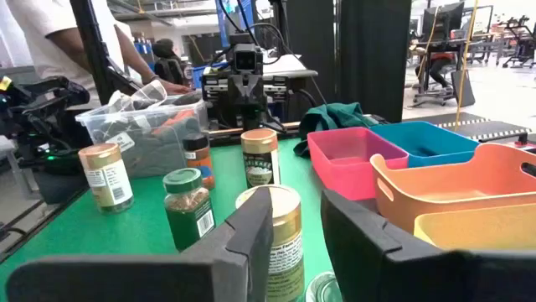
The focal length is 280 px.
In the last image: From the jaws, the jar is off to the left as seen in the photo.
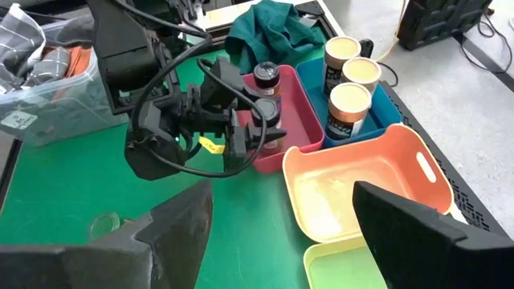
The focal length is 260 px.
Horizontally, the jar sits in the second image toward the right.
